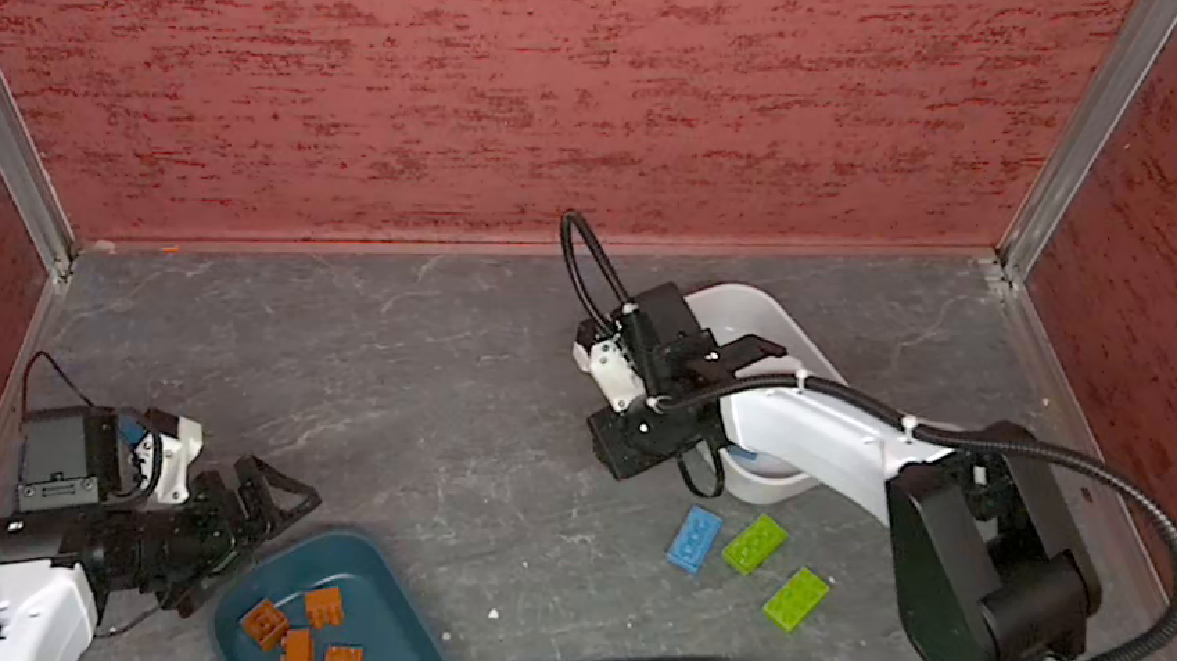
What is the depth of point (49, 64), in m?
1.086
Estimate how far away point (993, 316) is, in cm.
120.4
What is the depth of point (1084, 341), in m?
1.163
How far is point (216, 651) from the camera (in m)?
0.852
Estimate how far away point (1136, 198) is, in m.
1.077
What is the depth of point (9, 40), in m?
1.058
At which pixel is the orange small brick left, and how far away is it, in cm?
(269, 627), 90.4 cm
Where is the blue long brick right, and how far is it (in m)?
(700, 528), 1.002 m
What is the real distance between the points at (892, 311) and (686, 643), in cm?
51.3
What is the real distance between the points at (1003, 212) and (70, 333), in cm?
114.0
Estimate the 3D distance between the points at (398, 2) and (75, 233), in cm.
54.8
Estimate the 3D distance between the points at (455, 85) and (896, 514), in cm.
70.4
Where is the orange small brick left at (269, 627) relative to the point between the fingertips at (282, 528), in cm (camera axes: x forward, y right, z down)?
6.7, -2.6, 10.1
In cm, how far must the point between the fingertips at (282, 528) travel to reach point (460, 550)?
21.1
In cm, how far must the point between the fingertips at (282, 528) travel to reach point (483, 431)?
29.7
